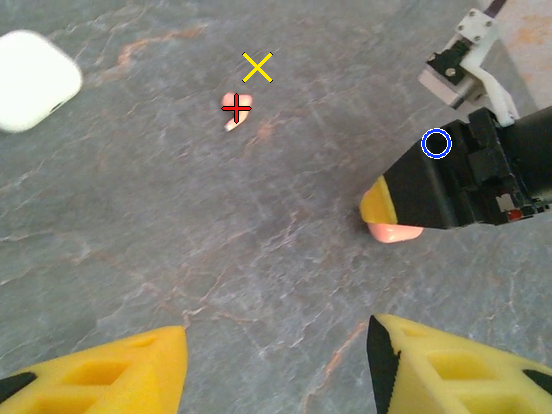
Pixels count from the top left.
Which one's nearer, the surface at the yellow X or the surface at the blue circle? the surface at the blue circle
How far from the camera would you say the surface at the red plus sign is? 258 mm
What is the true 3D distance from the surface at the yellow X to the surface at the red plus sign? 60 mm
